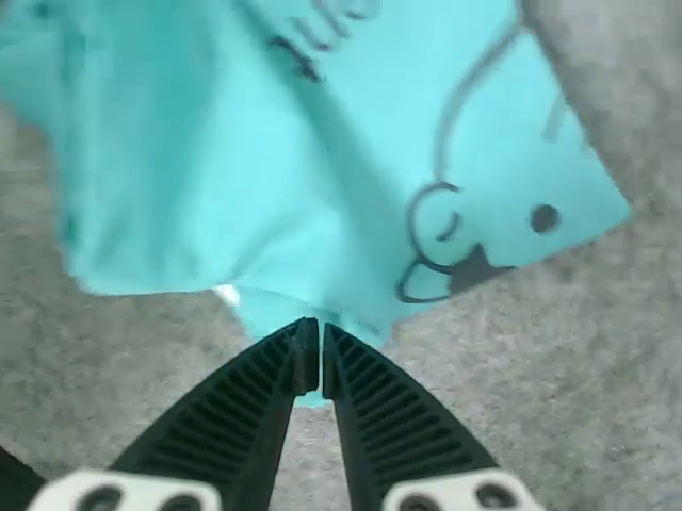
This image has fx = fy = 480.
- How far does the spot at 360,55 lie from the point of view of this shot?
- 14.9 cm
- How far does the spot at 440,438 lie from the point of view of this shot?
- 9.1 cm
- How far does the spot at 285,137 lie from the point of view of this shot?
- 14.8 cm
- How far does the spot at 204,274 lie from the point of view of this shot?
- 16.4 cm
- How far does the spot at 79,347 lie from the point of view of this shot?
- 20.8 cm
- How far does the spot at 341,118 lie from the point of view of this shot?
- 14.8 cm
